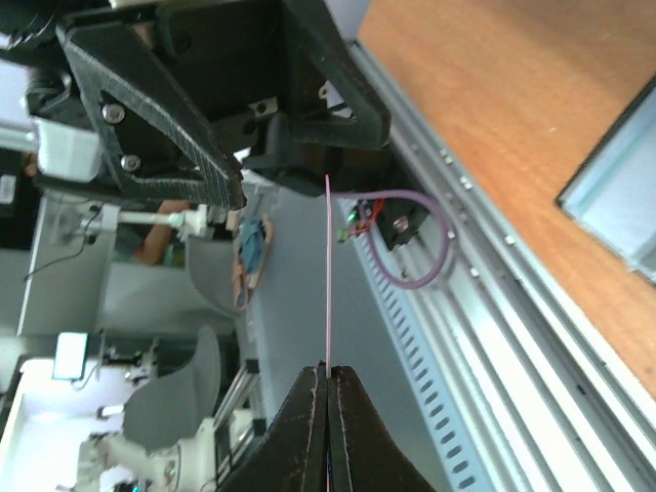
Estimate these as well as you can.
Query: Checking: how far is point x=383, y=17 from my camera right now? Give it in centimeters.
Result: Close to 50.6 cm.
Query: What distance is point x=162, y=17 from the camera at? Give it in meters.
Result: Its depth is about 0.154 m.
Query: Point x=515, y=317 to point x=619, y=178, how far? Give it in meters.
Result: Roughly 0.114 m.
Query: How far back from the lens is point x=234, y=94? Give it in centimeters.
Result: It's about 19.1 cm away.
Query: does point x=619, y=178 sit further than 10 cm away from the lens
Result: yes
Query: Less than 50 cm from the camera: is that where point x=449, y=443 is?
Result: yes
